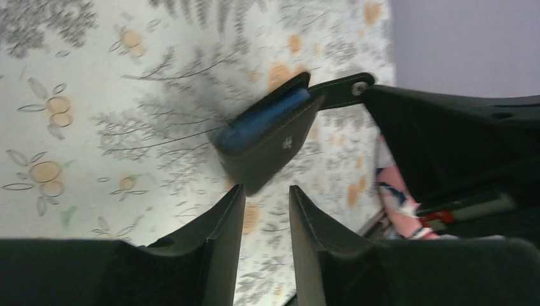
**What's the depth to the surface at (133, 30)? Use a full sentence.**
The surface at (133, 30) sits 17.7 cm from the camera.

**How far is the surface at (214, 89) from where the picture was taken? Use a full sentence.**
The estimated depth of the surface at (214, 89) from the camera is 22.7 cm.

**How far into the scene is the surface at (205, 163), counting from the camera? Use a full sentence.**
In this image, the depth of the surface at (205, 163) is roughly 22.1 cm.

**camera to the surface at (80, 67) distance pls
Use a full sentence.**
The depth of the surface at (80, 67) is 15.6 cm.

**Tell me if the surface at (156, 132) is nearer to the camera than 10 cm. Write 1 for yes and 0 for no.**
0

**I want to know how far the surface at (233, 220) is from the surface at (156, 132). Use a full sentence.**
The distance of the surface at (233, 220) from the surface at (156, 132) is about 11.7 cm.

